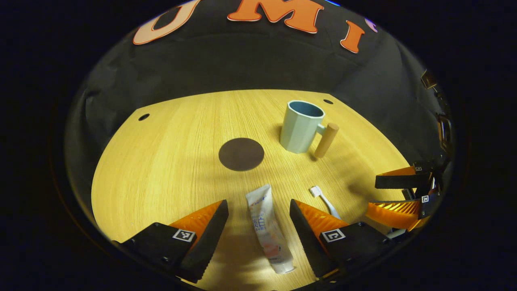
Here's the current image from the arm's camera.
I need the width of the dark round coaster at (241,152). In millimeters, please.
105 millimeters
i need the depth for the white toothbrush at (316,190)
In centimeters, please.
22.0 centimeters
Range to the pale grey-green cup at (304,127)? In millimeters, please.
244 millimeters
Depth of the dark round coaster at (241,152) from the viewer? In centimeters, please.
29.5 centimeters
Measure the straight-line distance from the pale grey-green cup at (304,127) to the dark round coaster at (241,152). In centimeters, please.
15.4 centimeters
